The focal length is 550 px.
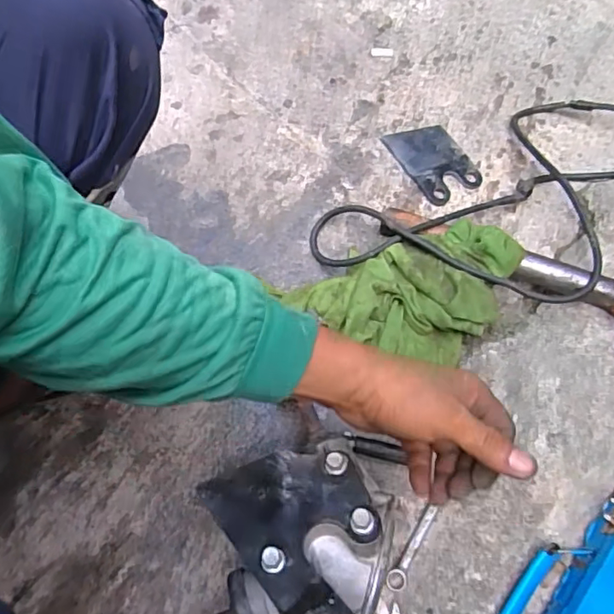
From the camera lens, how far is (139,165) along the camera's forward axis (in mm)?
703

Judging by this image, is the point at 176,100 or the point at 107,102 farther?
the point at 176,100

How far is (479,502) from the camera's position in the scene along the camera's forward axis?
1.907 ft

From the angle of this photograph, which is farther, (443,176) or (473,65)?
(473,65)

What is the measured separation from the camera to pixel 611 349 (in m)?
0.62

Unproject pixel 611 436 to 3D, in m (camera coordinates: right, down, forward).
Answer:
(0.317, 0.134, 0.597)

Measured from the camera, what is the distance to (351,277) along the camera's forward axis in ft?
2.00

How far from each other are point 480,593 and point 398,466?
133mm

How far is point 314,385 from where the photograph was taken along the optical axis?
368mm

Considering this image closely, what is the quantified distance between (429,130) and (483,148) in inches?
3.07

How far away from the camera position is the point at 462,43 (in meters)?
0.83

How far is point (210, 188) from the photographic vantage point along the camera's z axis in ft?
2.30

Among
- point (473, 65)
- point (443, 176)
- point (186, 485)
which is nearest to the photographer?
point (186, 485)

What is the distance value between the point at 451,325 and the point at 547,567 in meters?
0.24

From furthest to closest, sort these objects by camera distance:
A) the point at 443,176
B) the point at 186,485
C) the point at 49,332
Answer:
the point at 443,176, the point at 186,485, the point at 49,332

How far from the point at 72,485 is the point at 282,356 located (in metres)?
0.34

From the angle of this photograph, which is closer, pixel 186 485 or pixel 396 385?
pixel 396 385

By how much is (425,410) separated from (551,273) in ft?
1.14

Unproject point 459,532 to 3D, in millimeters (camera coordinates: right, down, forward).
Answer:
(152, 226, 572)

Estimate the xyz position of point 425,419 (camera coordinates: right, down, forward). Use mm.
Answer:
(77, 72, 366)

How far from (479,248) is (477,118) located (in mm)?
267

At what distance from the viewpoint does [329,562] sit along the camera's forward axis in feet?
1.53

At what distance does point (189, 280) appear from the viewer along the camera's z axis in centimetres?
32.2
